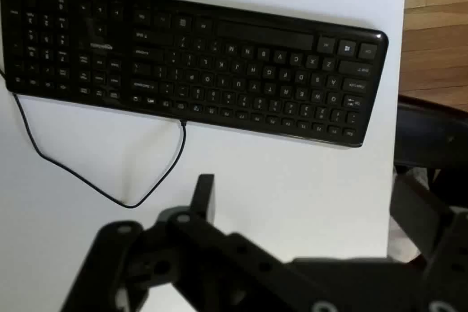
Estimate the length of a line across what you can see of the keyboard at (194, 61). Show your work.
Real size ≈ 44.9 cm
Endpoints: (2, 32), (377, 90)
Size in the image = √((377 - 2)² + (90 - 32)²) = 379 px
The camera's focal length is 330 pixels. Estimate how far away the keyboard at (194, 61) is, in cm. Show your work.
Depth = focal length × real size / size in the image = 330 × 44.9 / 379 = 39.1 cm
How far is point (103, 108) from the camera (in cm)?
43.8
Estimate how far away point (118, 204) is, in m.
0.491
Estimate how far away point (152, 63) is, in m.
0.395
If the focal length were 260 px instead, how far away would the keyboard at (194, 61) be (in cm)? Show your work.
Depth = focal length × real size / size in the image = 260 × 44.9 / 379 = 30.8 cm
